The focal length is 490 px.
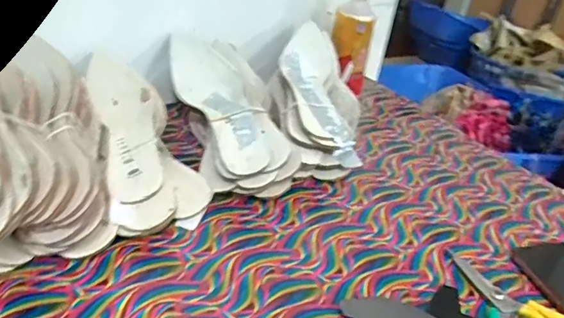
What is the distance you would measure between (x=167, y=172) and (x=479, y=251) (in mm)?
355

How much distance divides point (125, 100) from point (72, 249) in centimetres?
20.6

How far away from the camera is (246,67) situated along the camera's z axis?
70.9 centimetres

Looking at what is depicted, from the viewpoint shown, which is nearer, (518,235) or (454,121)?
(518,235)

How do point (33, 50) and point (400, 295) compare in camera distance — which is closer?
point (400, 295)

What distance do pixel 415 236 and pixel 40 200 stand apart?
1.243ft

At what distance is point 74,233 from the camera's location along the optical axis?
0.438m

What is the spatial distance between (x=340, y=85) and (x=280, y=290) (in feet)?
1.343

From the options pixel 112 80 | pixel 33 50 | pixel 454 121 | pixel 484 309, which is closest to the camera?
pixel 484 309

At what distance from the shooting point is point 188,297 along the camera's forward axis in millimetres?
430

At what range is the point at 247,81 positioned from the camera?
0.683 metres

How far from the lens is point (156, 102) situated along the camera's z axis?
59.8 cm

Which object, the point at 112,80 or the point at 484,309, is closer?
the point at 484,309

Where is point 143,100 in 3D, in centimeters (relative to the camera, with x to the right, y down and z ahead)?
(-16.4, -6.9, 58.7)

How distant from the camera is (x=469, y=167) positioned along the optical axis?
2.367 feet

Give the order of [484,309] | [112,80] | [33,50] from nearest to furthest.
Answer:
[484,309]
[33,50]
[112,80]

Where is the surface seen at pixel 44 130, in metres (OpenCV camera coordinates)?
(-0.228, -0.027, 0.473)

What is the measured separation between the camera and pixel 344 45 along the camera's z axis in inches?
31.57

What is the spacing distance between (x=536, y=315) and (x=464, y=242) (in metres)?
0.119

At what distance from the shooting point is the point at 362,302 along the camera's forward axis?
0.448m

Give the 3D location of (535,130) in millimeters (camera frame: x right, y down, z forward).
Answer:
(1061, -119, 2063)

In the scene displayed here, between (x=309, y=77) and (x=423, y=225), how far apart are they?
28.3 cm

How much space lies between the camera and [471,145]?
764 millimetres
